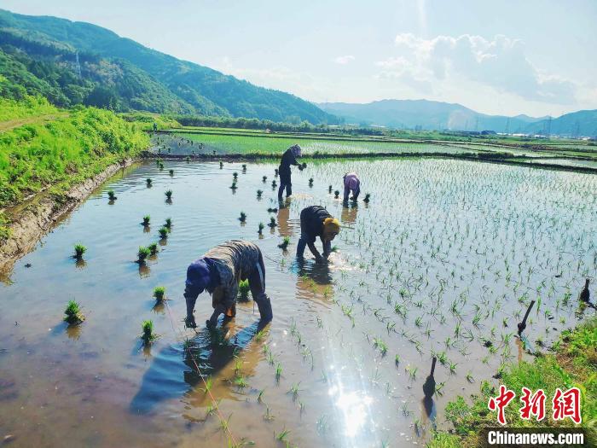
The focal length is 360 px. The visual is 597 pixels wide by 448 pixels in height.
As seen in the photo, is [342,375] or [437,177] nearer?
[342,375]

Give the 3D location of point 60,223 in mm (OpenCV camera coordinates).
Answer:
(-7762, -28, 11859)

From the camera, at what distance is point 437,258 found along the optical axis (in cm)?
1037

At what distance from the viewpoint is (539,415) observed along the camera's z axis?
14.3ft

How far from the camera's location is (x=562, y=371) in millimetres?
5355

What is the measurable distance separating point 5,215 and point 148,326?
7437 mm

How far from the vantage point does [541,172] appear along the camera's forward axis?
28.6m

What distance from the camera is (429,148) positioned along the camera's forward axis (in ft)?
145

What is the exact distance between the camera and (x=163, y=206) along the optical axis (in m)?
14.5

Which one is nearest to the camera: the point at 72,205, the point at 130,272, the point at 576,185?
the point at 130,272

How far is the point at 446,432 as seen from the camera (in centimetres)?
450

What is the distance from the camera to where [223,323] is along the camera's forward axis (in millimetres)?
6547

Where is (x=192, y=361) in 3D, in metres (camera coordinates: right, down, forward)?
(-1.61, 2.08, 5.52)

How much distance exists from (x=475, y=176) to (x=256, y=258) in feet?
77.5

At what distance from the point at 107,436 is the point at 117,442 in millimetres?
158

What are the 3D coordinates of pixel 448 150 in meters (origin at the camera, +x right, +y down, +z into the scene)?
(17.41, -8.53, 42.38)

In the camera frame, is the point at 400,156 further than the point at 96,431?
Yes

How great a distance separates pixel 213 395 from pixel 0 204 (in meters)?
10.2

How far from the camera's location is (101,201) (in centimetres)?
1477

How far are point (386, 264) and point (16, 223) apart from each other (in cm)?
1005

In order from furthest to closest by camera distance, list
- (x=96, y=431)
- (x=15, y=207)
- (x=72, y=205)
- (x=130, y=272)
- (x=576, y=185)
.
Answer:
1. (x=576, y=185)
2. (x=72, y=205)
3. (x=15, y=207)
4. (x=130, y=272)
5. (x=96, y=431)

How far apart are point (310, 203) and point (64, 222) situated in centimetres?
935
